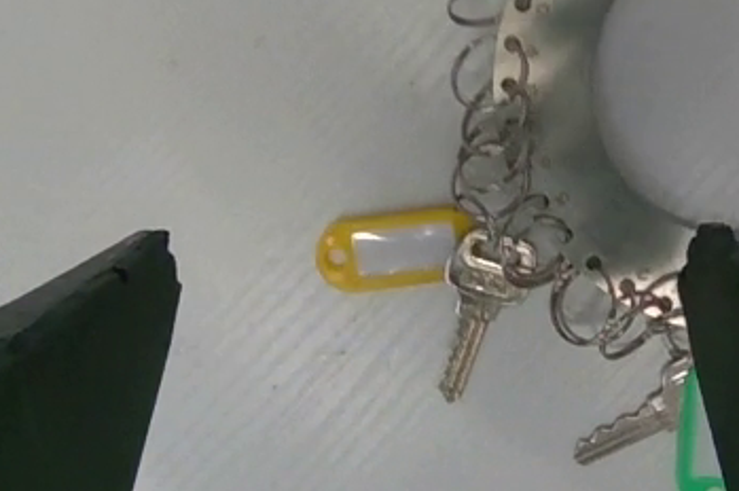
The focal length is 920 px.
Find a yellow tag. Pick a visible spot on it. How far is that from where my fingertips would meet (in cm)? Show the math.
Where the fingertips would meet: pixel (427, 248), depth ≈ 14.9 cm
Yellow tag: pixel (390, 250), depth ≈ 26.7 cm
Ahead = object depth - fingertip depth = 26.7 - 14.9 = 11.8 cm
Right of the fingertips ≈ -1.2 cm
Down from the fingertips ≈ 1.5 cm
Total distance = √(ahead² + right² + down²) = √(11.8² + (-1.2)² + 1.5²) = 12.0 cm
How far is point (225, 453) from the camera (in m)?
0.280
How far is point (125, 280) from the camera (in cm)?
12.4
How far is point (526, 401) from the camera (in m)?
0.267
